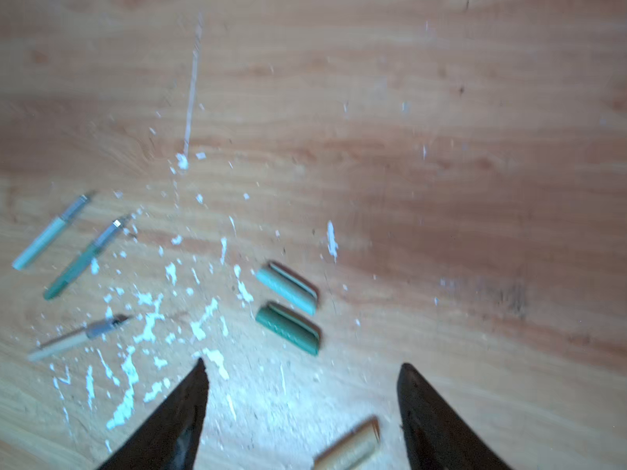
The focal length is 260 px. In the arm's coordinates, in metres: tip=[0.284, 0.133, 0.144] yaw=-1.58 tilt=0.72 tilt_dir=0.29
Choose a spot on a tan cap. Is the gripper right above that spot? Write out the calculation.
Tan cap: at (346, 447)
Where the gripper would land: (339, 328)
Error right in the image ≈ 0.002 m
Error up in the image ≈ -0.080 m
Image right, in the arm's axes = (cos(yaw), sin(yaw)) = (cos(-1.58), sin(-1.58)) = (-0.009, -1.000)
Image up, in the arm's axes = (-sin(yaw), cos(yaw)) = (1.000, -0.009)
Move = error right × image right + error up × image up = 0.002 × (-0.009, -1.000) + (-0.080) × (1.000, -0.009) = (-0.080, -0.001) m
Goal = tip + move = (0.284, 0.133) + (-0.080, -0.001) = (0.204, 0.132) m
Length of the move = √((-0.080)² + (-0.001)²) = 0.080 m
Lined up (within 0.02 m)? 0.080 ≥ 0.02, so no
